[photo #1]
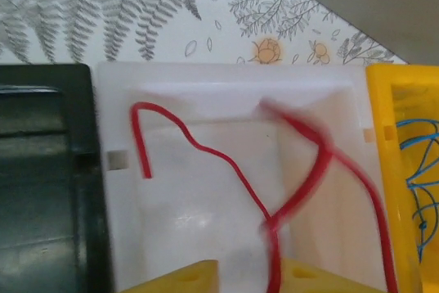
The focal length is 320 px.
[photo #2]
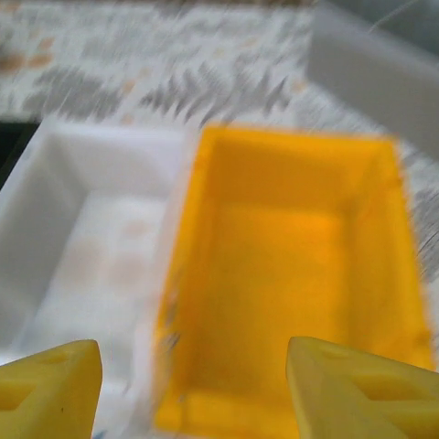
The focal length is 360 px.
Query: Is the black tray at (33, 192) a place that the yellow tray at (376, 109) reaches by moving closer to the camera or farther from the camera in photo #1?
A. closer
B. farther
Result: A.
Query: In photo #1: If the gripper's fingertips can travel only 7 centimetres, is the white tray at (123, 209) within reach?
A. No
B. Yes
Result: B.
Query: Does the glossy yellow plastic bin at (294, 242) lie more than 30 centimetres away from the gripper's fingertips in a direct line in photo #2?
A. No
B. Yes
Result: A.
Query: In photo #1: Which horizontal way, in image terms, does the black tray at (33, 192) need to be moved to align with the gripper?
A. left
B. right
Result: B.
